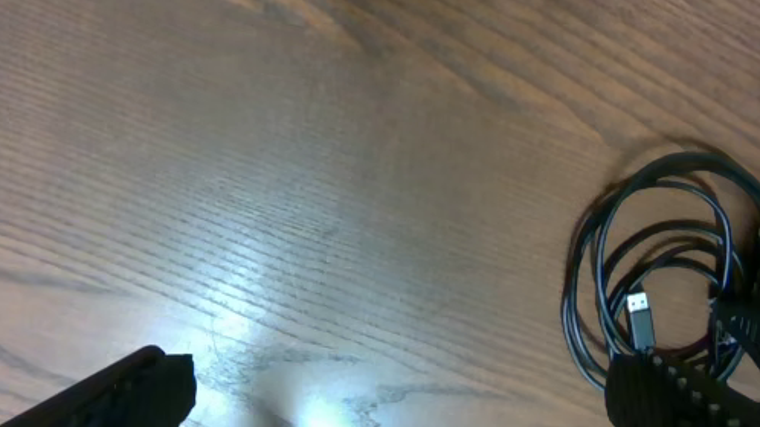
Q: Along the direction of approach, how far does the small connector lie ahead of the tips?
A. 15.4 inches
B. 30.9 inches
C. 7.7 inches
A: C
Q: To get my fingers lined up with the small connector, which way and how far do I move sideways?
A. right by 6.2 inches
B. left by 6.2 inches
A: A
